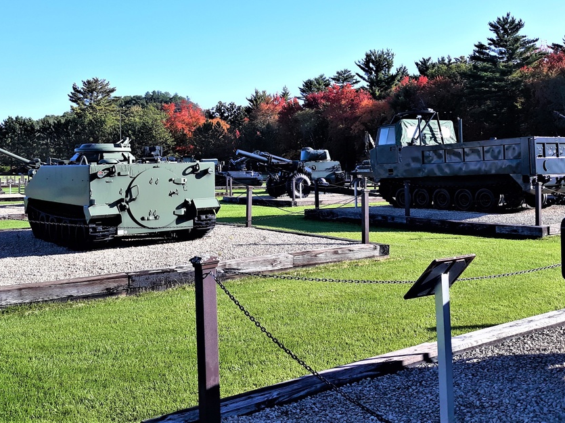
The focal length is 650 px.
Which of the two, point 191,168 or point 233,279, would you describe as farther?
point 191,168

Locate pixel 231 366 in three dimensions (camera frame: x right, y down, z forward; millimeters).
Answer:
(-384, 1177, 4919)

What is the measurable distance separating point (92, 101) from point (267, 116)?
27681 millimetres

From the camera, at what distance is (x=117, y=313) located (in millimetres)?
6750

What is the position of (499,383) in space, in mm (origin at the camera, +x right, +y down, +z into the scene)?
(1448, 1151, 4304)

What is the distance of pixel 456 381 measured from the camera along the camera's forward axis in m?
4.36

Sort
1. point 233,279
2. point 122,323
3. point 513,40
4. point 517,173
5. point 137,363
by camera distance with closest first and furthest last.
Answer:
point 137,363 < point 122,323 < point 233,279 < point 517,173 < point 513,40

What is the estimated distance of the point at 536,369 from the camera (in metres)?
4.53

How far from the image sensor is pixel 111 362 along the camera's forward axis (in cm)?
508

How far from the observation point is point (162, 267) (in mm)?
8368

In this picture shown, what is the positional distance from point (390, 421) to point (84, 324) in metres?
3.64

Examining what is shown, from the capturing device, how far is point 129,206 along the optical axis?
1050cm

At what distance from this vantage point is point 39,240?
1257cm

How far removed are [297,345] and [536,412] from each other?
6.84 feet

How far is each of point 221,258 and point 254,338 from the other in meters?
3.63

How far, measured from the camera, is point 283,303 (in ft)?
22.8

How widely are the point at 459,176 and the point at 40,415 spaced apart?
13981 millimetres

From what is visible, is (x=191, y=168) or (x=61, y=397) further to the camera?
(x=191, y=168)

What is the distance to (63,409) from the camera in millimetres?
4161

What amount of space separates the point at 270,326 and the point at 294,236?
576cm

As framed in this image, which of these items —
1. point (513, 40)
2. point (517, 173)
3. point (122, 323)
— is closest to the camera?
point (122, 323)

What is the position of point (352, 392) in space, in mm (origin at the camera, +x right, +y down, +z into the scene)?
(455, 1182, 4222)

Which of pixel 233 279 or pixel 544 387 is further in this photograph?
pixel 233 279
